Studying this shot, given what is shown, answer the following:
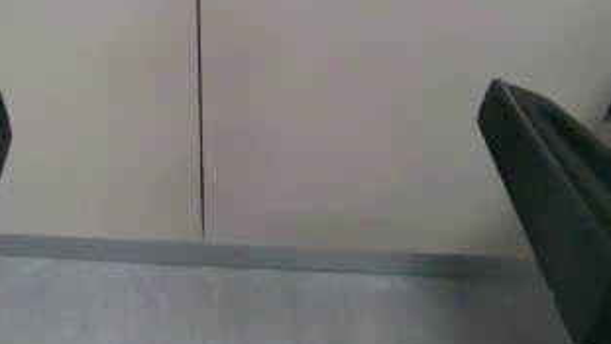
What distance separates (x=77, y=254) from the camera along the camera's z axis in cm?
91.6

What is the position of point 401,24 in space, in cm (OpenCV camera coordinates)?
(8.8, -14.1, 62.3)

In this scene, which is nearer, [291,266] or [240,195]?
[240,195]

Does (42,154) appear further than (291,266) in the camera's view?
No

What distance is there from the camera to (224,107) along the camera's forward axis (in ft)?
2.232

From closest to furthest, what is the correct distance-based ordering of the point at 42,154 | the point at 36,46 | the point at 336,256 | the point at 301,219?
the point at 36,46
the point at 42,154
the point at 301,219
the point at 336,256

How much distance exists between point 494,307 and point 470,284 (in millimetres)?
45

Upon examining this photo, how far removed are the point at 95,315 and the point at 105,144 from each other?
29.1 cm

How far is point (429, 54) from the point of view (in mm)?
650

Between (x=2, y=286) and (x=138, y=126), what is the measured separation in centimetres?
38.0

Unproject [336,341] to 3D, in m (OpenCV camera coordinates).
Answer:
(0.036, 0.226, 0.888)

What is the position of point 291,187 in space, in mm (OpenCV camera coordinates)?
(-21, 18, 777)

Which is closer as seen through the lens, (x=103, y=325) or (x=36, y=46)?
(x=36, y=46)

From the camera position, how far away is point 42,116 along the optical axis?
2.181 feet

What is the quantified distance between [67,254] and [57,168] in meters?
0.239

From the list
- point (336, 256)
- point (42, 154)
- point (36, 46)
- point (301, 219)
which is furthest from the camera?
point (336, 256)

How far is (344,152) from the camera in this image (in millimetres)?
741

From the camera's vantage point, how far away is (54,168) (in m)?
0.722

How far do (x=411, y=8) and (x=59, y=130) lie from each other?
393 millimetres

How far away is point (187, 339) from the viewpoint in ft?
2.830

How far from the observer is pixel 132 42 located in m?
0.610

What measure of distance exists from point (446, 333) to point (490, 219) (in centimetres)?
18.3

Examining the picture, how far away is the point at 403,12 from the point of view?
0.613 metres
